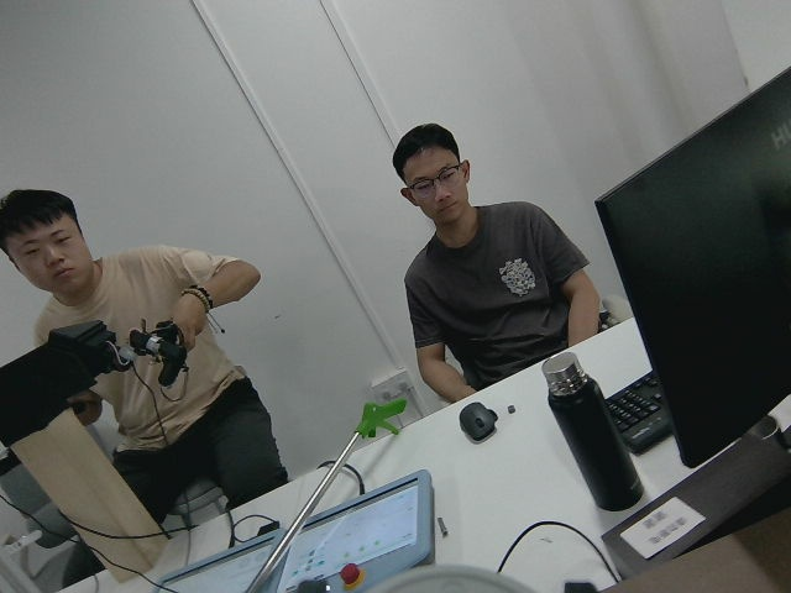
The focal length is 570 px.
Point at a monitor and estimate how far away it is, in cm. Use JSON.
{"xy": [696, 225], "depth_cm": 54.2}
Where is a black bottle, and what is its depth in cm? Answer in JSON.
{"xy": [577, 404], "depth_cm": 73.3}
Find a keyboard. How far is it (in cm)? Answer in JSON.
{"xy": [638, 410], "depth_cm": 91.5}
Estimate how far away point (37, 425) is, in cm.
117.1
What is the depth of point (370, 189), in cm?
234.5
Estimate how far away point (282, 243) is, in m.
2.390
